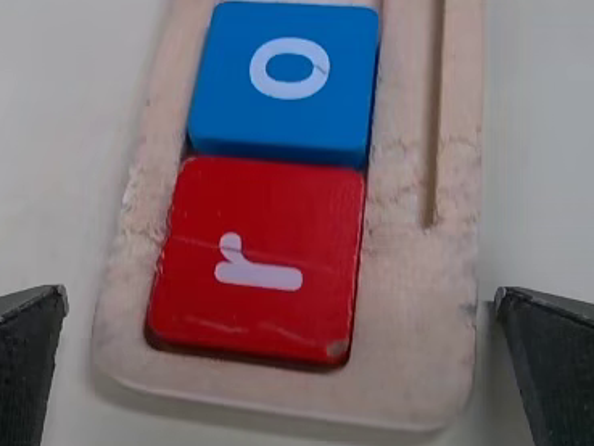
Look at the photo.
pixel [129, 388] depth (from camera): 4 inches
farther target (pixel [33, 187], pixel [184, 334]): pixel [33, 187]
camera depth of pixel [565, 55]: 5 inches
